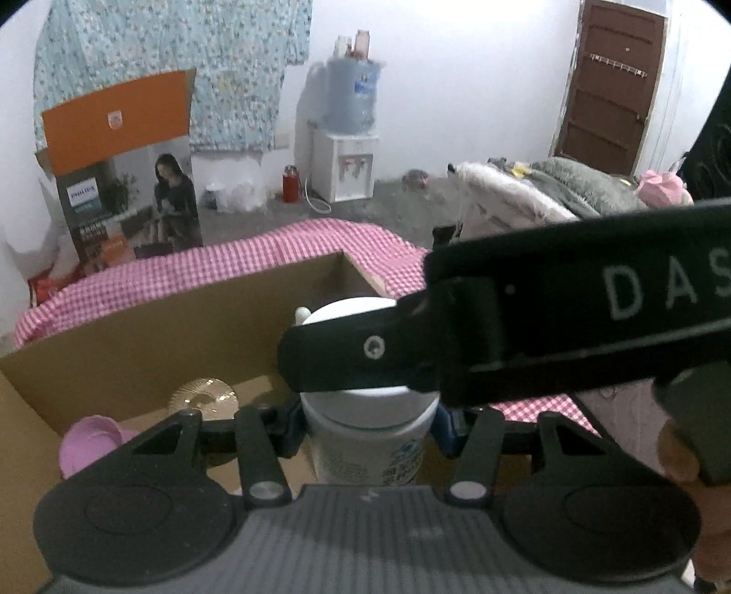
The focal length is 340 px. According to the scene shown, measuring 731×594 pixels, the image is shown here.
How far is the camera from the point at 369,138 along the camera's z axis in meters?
1.55

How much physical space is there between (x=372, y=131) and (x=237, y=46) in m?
0.82

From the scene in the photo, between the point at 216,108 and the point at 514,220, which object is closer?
the point at 514,220

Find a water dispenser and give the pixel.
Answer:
[342, 159]

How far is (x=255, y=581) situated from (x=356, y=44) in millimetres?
1758

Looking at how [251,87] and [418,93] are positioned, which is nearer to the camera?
[251,87]

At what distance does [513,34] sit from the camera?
5.260 ft

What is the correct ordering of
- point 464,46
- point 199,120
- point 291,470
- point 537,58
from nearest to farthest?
point 291,470
point 199,120
point 464,46
point 537,58

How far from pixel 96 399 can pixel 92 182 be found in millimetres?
867

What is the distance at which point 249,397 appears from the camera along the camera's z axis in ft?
0.82

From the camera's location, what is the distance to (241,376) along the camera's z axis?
250mm

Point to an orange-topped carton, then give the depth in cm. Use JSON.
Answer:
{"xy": [128, 183], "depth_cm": 75.5}

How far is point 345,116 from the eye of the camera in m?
1.46

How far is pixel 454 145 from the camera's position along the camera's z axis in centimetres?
203.7

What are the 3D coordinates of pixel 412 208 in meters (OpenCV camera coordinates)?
(0.233, -0.536, 1.773)

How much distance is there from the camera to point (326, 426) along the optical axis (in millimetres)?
102

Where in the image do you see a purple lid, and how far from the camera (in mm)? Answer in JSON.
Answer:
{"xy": [91, 445], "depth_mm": 180}

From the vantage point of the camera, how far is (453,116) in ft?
6.18

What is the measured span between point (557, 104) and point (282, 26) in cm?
226.6

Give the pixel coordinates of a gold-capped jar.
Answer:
[203,395]

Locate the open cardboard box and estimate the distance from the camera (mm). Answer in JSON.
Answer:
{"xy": [160, 329], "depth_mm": 199}

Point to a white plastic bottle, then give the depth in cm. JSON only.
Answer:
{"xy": [366, 441], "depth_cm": 10.1}

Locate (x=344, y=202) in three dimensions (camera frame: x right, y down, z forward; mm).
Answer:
(-134, -560, 1740)
